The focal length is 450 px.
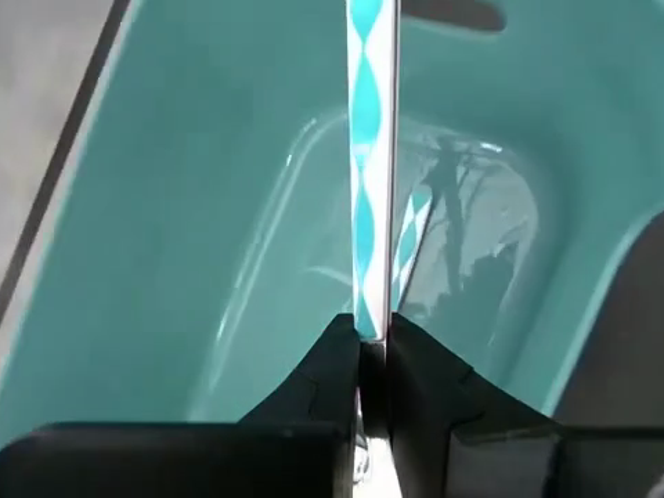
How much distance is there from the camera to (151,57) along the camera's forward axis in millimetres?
170

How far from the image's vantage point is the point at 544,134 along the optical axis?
193mm

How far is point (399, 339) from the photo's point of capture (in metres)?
0.088

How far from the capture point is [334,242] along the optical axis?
250 millimetres

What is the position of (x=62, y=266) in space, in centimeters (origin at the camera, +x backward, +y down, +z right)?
(-17.3, 0.7, -10.6)

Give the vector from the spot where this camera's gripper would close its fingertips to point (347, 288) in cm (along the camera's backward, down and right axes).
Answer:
(-13.6, 0.1, 0.1)

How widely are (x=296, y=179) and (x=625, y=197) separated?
16.3 cm

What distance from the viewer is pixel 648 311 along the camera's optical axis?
0.202m

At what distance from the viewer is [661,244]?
0.202 meters

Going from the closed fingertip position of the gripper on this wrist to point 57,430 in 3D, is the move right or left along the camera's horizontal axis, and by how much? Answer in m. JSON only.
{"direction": "left", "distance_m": 0.030}

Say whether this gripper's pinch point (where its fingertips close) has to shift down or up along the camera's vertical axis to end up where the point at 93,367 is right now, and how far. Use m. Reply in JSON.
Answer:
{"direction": "down", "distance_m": 0.034}

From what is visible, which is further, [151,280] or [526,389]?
[151,280]

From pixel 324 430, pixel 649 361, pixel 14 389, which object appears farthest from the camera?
pixel 649 361

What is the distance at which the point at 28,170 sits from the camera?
1531mm

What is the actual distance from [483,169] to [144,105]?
15.9 cm

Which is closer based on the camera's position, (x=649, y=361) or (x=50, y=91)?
(x=649, y=361)

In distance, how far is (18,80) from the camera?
1586 millimetres

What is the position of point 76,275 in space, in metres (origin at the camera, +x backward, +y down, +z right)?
(-0.179, 0.011, -0.104)

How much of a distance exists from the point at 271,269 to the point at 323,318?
4.2cm

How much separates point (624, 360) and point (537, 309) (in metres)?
0.044

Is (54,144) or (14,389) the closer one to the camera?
(14,389)

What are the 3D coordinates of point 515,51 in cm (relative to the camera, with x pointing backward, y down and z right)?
(-15.7, -6.9, 6.4)

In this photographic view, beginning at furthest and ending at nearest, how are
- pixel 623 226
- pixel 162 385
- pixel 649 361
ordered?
pixel 162 385
pixel 649 361
pixel 623 226

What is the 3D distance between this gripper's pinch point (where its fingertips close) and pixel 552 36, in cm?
10.9

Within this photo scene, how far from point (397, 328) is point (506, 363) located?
143 mm

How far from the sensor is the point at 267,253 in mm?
263

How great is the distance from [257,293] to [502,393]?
20.8cm
